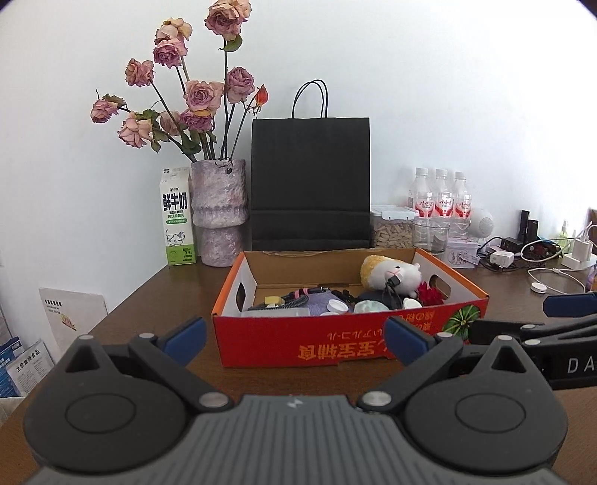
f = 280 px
The depth of the surface at column 281, row 386 is 26.6 centimeters.
The distance between the lens and the surface at column 271, row 126 is 55.3 centimeters.
Relative to the camera, the surface at column 419, row 161 sits at a depth of 65.7 centimeters.
From where the picture was taken, the surface at column 229, row 107 is about 62.6 centimeters away.
Given the surface at column 332, row 72 and the surface at column 277, row 293, the farther one from the lens is the surface at column 332, row 72.
Looking through the camera, the surface at column 272, row 258 is about 49.0 centimeters away.
In the real scene, the surface at column 332, row 72 and the surface at column 281, row 386 are separated by 68.7 centimeters, point to point.
